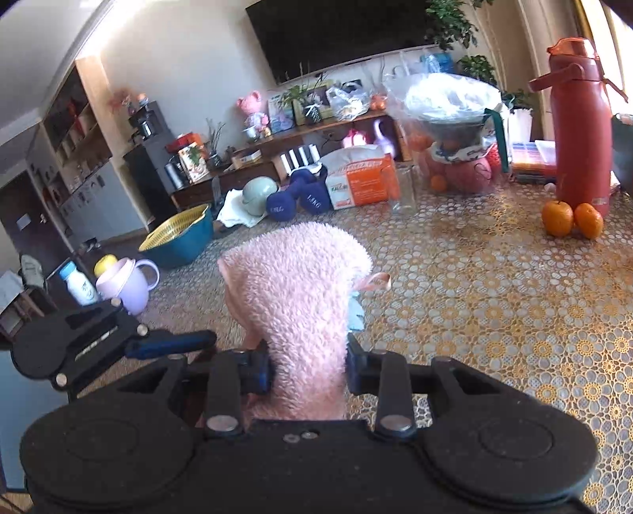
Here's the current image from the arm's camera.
> the depth at the spot at pixel (338, 206) (centimeters)?
54.7
> depth of the spot at pixel (256, 31)
Report lengths in centimeters.
150.3
> Where along the depth axis is the spot at pixel (105, 212), counting from the camera (centimeters)?
301.9
> Relative to the camera, is the spot at pixel (471, 59) farther off than the spot at pixel (168, 60)?
No
> Judging from the image, how far is the spot at pixel (105, 212) from the spot at pixel (471, 59) (centimeters)?
400.7
> Measure the straight-line distance from the spot at pixel (177, 324) to the spot at pixel (338, 206). Report lengths in centimeters.
35.5
> Estimate the camera's range to the spot at pixel (315, 288). Report lengths in centimeters.
11.4
